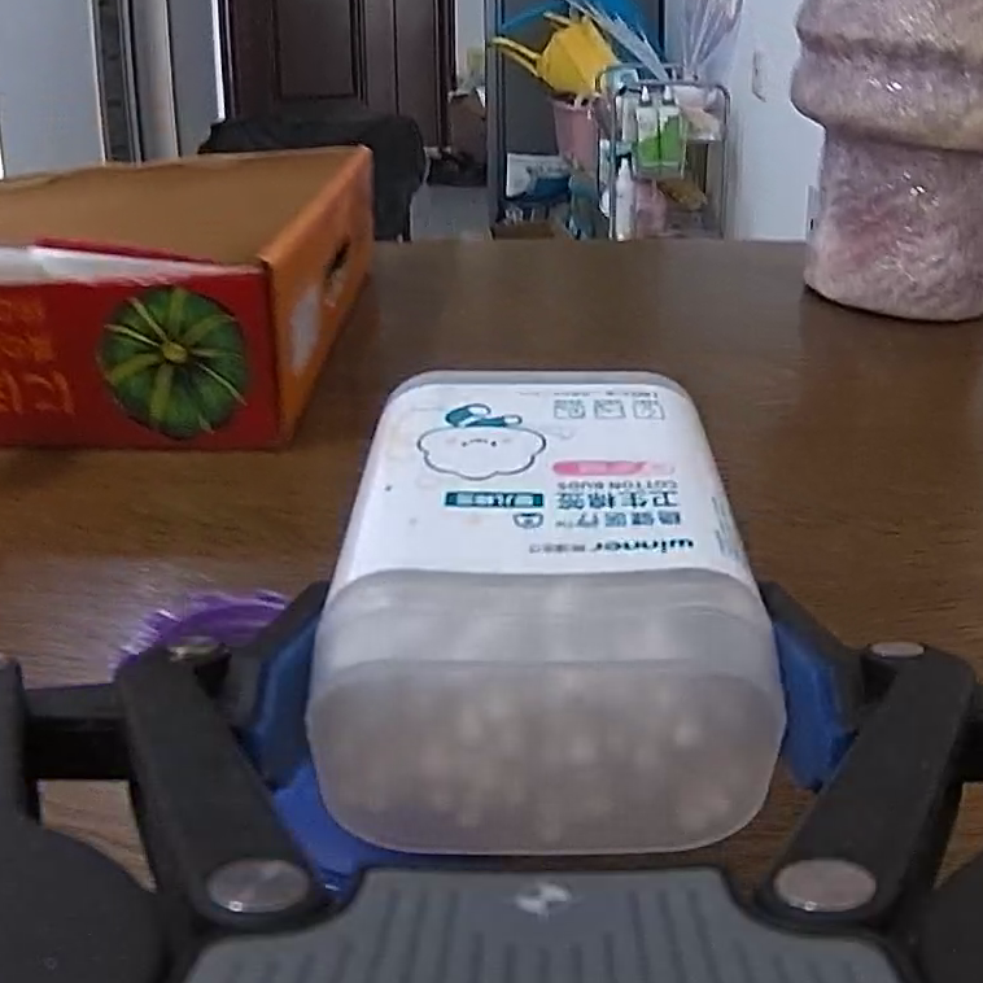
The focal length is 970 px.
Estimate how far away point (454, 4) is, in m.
4.392
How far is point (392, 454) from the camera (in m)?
0.142
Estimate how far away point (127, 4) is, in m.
3.476
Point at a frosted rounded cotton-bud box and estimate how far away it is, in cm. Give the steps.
Pixel: (544, 606)
Opposite edges: (320, 615), (769, 615)
Size in pixels = 769 - 320 = 449 px
Physical size ≈ 5.4 cm
Depth = focal length · physical size / size in pixels = 970 · 5.4 / 449 = 11.7 cm
